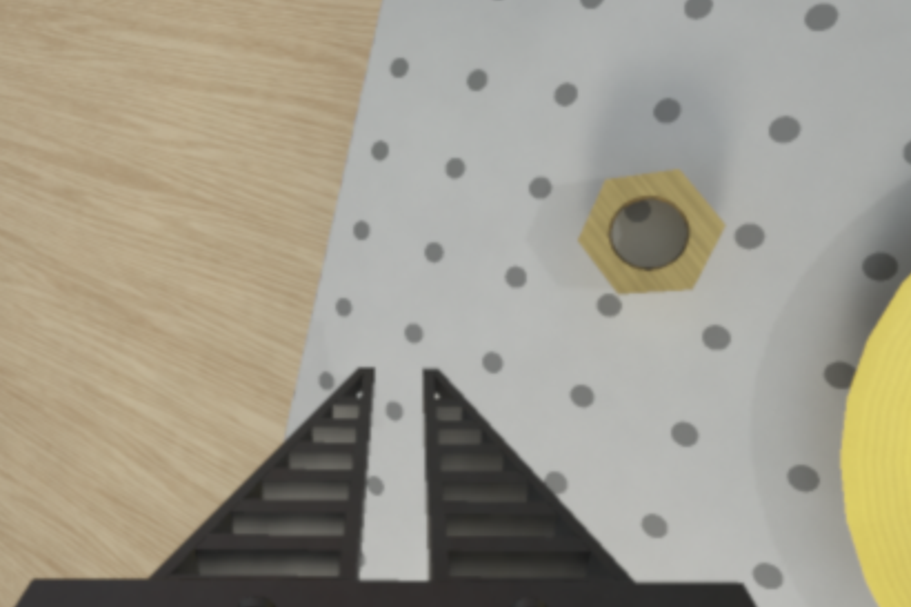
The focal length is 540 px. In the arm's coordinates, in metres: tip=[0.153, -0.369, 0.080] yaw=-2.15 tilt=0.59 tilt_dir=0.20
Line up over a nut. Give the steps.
Nut: at (674, 192)
Spot straight below the gripper: (480, 330)
Gap right in the image ≈ 0.057 m
Gap up in the image ≈ 0.044 m
Image right, in the arm's axes = (cos(yaw), sin(yaw)) = (cos(-2.15), sin(-2.15)) = (-0.547, -0.837)
Image up, in the arm's axes = (-sin(yaw), cos(yaw)) = (0.837, -0.547)
Move = gap right × image right + gap up × image up = 0.057 × (-0.547, -0.837) + 0.044 × (0.837, -0.547) = (0.006, -0.072) m
New position = tip + move = (0.153, -0.369) + (0.006, -0.072) = (0.159, -0.441) m
Distance to move = √(0.006² + (-0.072)²) = 0.072 m
Lined up before moving (within 0.02 m)? 0.072 ≥ 0.02, so no
